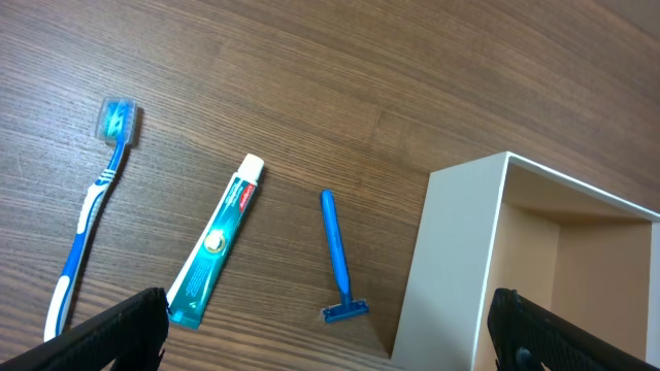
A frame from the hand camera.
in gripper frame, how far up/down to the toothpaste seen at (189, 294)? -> down: 11.6 cm
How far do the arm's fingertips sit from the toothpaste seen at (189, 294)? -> 20.1 cm
